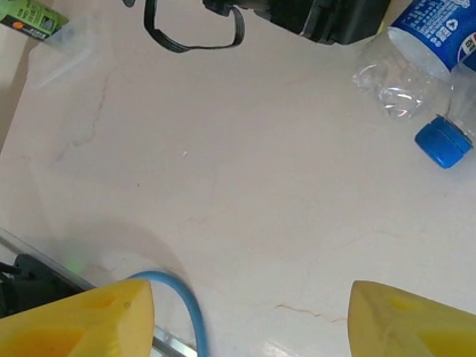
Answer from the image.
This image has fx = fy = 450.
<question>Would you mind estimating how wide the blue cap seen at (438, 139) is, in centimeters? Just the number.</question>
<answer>3.0</answer>
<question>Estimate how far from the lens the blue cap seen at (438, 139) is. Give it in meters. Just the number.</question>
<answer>0.283</answer>
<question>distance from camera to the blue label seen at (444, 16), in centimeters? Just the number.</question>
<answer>28.5</answer>
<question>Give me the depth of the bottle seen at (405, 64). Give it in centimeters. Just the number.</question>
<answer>30.9</answer>
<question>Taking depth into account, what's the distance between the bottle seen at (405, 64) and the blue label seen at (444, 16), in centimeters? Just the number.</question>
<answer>3.9</answer>
